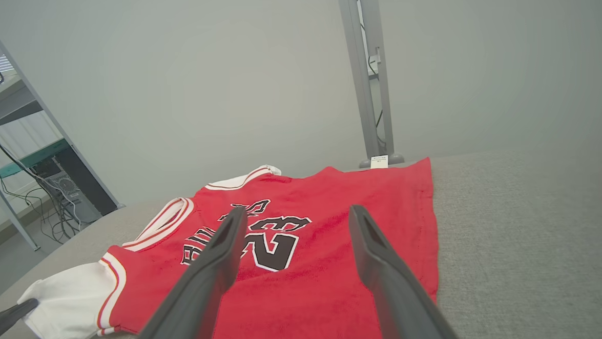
How far back from the lens is the surface at (402, 139), in cm? Tell me briefly.

Roughly 64.7 cm from the viewpoint.

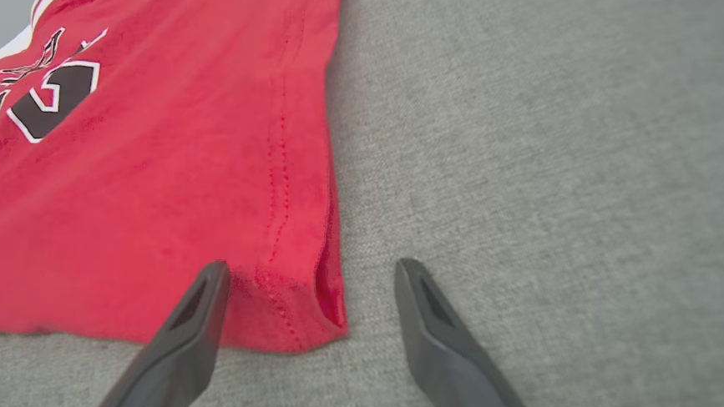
How far back from the lens is the surface at (86, 108), in cm? Tell me briefly.

Roughly 17.7 cm from the viewpoint.

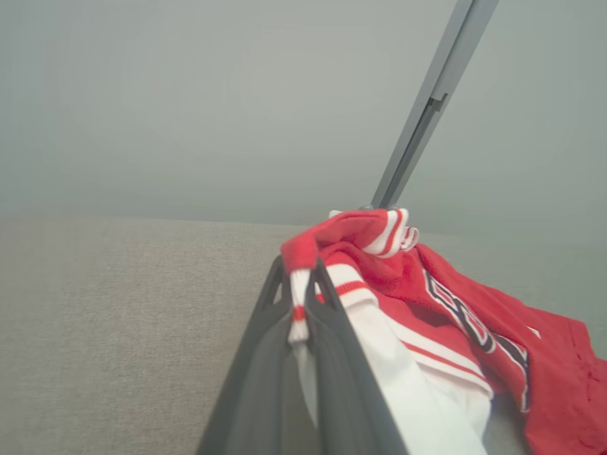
How far back from the lens is the surface at (131, 28), in cm? Tell me briefly.

Roughly 42.5 cm from the viewpoint.

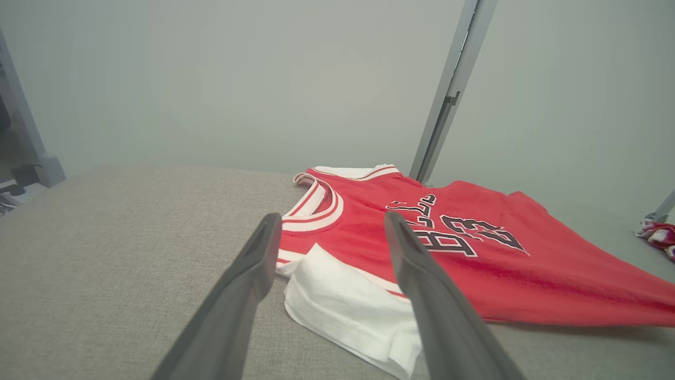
How far back from the lens is the surface at (302, 123), in cm? Tell me briefly.

Roughly 64.1 cm from the viewpoint.

